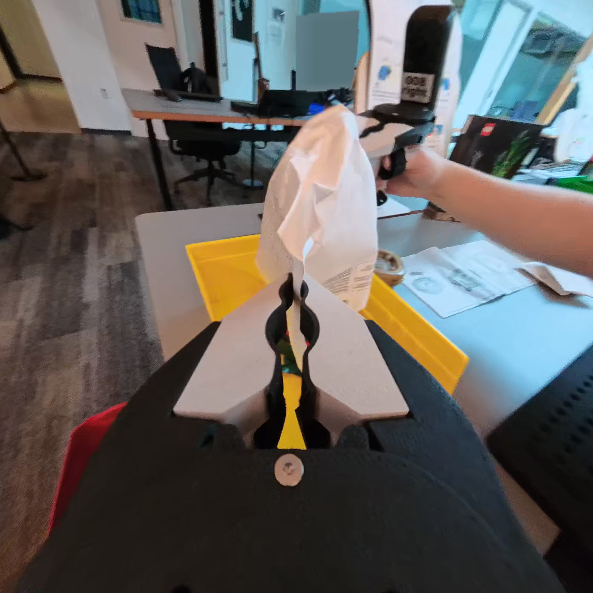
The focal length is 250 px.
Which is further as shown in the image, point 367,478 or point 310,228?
point 310,228

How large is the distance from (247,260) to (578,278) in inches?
28.54

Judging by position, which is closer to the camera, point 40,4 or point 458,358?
point 458,358

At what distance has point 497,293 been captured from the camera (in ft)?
1.667

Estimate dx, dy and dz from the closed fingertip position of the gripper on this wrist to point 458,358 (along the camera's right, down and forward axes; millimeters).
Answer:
(164, 77, 98)

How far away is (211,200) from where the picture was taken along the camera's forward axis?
7.547 feet

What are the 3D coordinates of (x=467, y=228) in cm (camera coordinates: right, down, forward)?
(51.5, -20.7, 75.1)

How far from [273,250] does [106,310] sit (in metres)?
1.444

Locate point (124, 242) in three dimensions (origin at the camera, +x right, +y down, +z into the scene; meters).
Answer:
(-1.164, -0.366, 1.679)

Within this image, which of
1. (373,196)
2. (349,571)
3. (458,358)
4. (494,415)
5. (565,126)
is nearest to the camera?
(349,571)

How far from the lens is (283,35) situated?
12.073 ft

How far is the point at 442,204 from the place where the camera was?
370 millimetres

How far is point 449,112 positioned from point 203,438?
0.901m

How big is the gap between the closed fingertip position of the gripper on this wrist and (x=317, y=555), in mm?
126

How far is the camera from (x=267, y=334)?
0.090 metres

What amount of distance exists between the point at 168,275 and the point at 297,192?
0.382 meters

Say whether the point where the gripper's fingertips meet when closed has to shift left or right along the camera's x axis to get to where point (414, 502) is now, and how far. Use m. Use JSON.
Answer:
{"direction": "right", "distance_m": 0.022}

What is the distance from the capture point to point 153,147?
5.318 feet

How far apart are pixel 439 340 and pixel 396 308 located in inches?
2.34

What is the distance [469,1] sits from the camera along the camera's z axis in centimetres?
414.9

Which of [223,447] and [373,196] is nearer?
[223,447]

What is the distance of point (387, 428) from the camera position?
0.061m

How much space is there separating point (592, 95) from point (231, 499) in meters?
2.085

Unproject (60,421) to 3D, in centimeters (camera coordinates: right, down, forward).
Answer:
(-82.3, 43.7, 86.9)

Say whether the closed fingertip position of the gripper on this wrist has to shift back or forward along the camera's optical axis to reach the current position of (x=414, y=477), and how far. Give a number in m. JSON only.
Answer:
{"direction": "back", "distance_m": 0.104}

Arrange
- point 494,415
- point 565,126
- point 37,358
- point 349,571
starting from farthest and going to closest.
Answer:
point 565,126
point 37,358
point 494,415
point 349,571

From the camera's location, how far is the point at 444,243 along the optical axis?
2.155 ft
